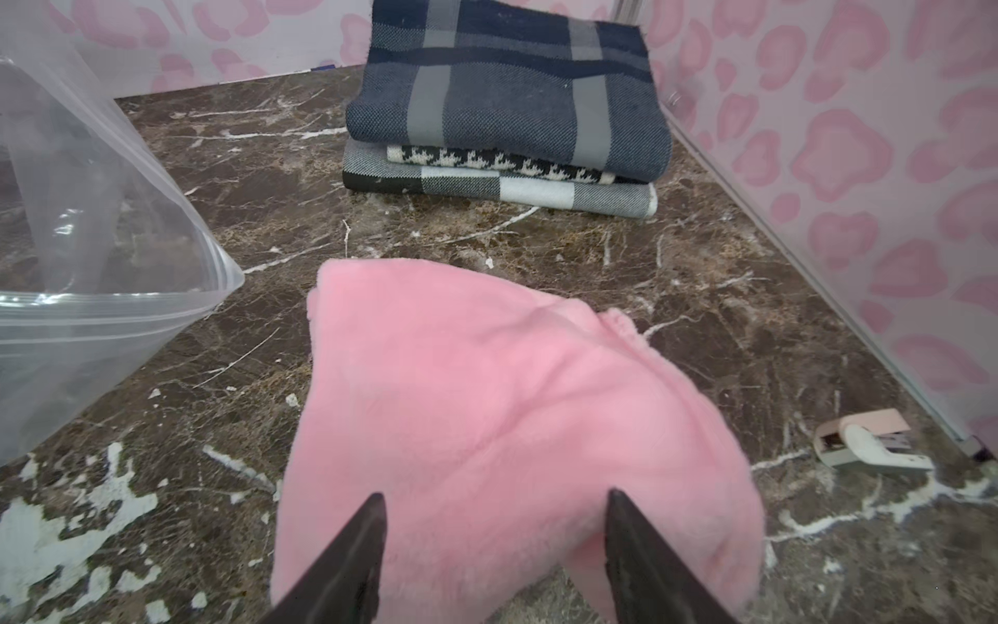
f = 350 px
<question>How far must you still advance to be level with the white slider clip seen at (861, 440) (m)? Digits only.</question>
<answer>0.122</answer>
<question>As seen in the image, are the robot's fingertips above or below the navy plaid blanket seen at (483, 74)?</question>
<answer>below</answer>
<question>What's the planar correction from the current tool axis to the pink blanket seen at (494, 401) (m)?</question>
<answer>left by 0.002, then down by 0.023</answer>
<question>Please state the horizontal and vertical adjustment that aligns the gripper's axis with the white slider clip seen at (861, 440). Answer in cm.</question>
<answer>right by 25.6, then down by 9.6</answer>
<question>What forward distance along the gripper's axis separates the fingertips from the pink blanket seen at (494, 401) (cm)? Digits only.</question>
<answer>7.1</answer>
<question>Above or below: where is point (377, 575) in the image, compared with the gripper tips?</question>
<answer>below</answer>
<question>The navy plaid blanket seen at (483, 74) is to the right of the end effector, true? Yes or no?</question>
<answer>no</answer>
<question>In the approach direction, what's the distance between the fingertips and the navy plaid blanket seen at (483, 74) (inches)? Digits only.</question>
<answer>12.9</answer>
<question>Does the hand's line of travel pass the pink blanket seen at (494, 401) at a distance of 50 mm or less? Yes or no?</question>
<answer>yes</answer>
